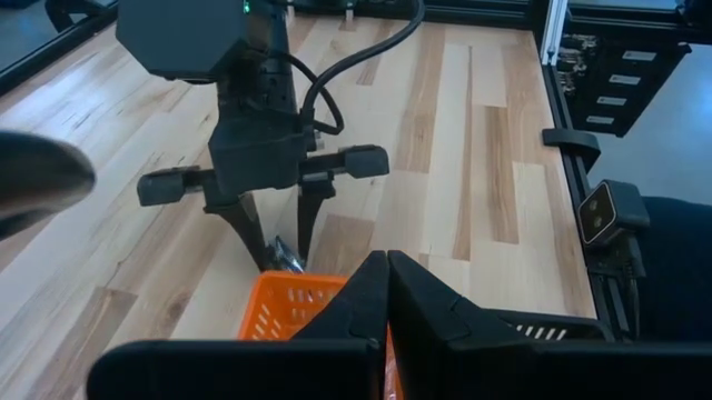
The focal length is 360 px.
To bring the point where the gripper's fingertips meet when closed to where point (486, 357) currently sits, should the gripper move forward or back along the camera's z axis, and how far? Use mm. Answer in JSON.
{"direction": "back", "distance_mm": 66}

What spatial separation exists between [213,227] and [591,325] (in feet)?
1.037

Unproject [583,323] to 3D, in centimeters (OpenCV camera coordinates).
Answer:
(14.2, 7.6, 22.5)

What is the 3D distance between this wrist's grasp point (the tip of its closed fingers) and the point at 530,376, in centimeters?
7.4

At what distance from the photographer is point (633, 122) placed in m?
0.676

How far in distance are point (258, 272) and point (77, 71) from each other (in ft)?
1.571

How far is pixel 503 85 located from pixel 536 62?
0.090m

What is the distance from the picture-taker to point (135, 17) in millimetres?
179

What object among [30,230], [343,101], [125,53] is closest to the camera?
[30,230]

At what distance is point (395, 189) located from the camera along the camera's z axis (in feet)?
1.227

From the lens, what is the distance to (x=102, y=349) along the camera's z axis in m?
0.273

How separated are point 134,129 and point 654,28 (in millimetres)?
781

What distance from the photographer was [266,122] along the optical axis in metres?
0.236

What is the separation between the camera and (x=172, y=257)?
326mm

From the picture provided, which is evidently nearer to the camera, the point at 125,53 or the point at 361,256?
the point at 361,256

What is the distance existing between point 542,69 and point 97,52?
0.695 m

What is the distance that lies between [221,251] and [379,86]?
0.311 metres

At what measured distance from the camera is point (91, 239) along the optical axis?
33.9cm

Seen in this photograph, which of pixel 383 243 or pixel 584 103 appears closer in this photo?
pixel 383 243

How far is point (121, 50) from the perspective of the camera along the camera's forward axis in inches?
22.72

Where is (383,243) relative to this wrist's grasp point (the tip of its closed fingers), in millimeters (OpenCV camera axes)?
(13, 18, 222)

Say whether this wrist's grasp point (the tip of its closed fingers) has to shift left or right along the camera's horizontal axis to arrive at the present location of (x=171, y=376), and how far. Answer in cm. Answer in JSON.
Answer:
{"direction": "left", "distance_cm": 2.8}

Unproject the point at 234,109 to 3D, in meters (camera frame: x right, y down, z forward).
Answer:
(-0.083, -0.063, 0.239)

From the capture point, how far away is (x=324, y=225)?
0.346m

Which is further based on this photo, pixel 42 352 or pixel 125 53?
pixel 125 53

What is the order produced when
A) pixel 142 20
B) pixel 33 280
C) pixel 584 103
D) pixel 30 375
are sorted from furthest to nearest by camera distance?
1. pixel 584 103
2. pixel 33 280
3. pixel 30 375
4. pixel 142 20

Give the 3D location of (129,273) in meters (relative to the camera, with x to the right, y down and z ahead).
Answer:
(-0.202, 0.062, 0.316)
